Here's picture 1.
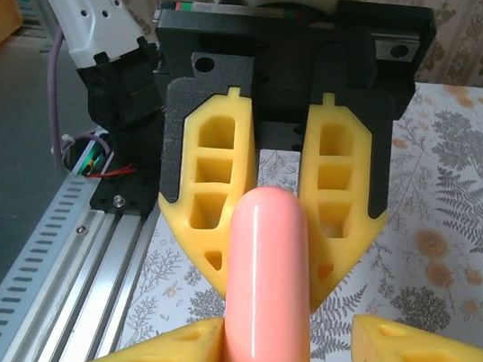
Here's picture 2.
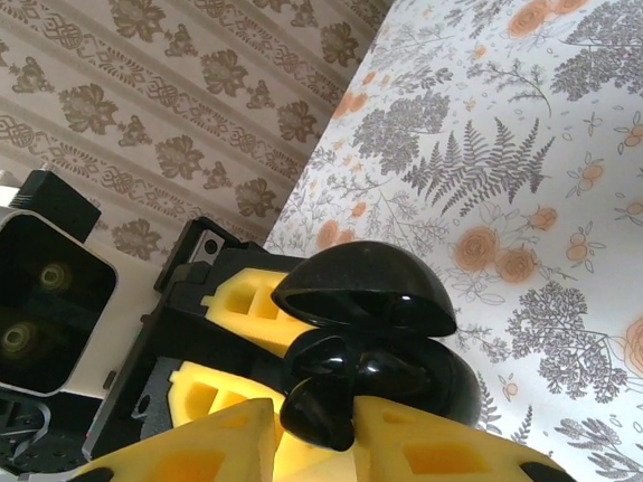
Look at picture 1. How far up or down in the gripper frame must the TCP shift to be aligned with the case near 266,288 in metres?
up 0.02

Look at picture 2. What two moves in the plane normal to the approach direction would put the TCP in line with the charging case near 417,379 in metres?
right 0.02 and up 0.01

